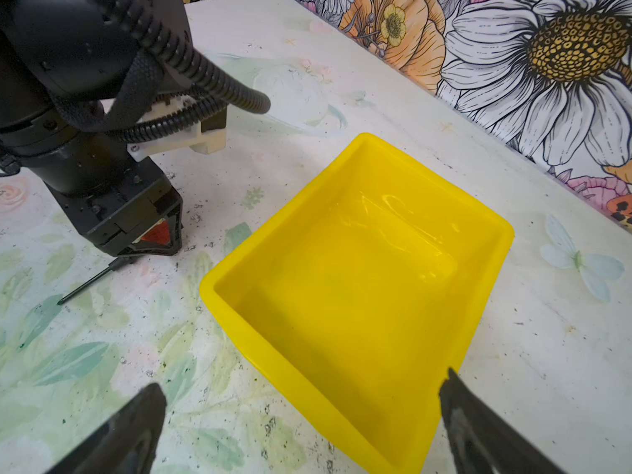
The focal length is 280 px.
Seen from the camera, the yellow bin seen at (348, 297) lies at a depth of 11 inches.
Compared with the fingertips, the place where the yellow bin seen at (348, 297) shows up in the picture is higher.
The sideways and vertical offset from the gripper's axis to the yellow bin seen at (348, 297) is 2 inches right and 4 inches down.
